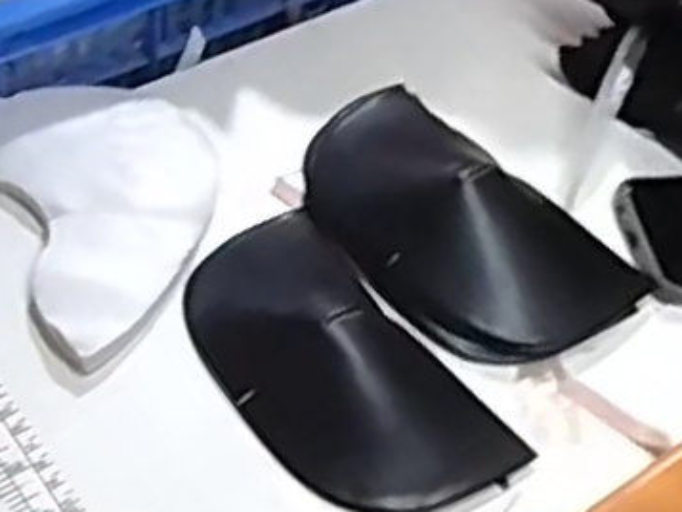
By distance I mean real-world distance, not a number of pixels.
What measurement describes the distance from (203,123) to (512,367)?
201 mm

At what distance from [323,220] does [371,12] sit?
6.95 inches

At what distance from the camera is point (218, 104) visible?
60.7cm

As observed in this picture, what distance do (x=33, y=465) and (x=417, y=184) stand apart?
216mm

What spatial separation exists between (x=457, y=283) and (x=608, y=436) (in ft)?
0.296

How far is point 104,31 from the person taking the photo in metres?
0.597

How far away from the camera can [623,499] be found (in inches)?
18.28

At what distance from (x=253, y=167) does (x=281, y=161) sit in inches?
0.68

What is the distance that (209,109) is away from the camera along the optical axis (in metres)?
0.602

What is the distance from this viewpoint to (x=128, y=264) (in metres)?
0.509

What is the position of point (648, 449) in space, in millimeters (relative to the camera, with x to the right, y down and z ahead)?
(124, 80, 488)

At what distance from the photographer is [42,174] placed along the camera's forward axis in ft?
1.768

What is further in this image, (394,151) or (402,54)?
(402,54)

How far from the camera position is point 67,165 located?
542mm

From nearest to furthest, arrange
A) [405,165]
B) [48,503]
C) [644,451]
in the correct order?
1. [48,503]
2. [644,451]
3. [405,165]

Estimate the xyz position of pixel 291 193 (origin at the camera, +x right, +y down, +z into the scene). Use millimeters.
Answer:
(-25, -31, 572)

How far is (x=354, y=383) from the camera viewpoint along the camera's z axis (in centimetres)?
47.6

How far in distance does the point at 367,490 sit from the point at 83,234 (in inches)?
6.93

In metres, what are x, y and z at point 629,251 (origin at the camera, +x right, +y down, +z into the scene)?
(0.134, -0.001, 0.570)

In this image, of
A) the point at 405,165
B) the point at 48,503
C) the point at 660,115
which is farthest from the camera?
the point at 660,115

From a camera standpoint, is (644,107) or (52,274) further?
(644,107)

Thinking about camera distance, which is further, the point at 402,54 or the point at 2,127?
the point at 402,54

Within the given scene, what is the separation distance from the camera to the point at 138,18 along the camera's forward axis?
23.88 inches
